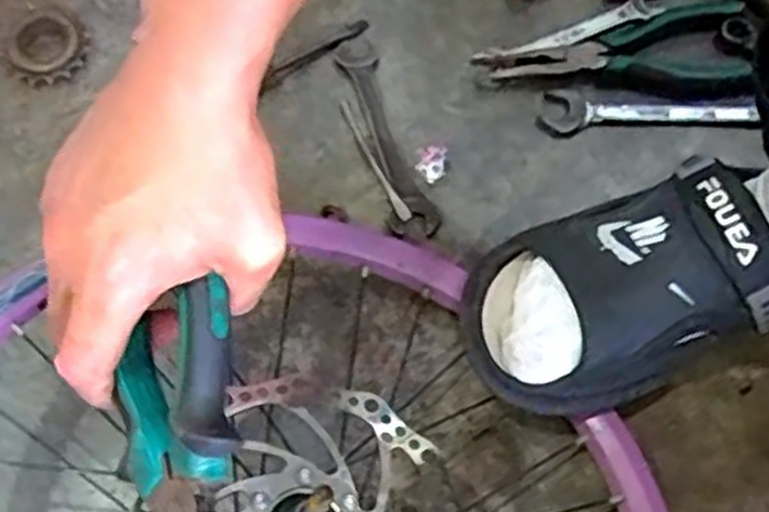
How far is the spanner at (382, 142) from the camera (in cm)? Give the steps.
Edge pixels: (343, 43), (422, 242)
Actual size ≈ 14.8 cm
Apparent size = √((422 - 343)² + (242 - 43)²) = 214 px
Focal length ≈ 850 px
Distance = focal length × actual size / apparent size = 850 × 14.8 / 214 = 58.8 cm
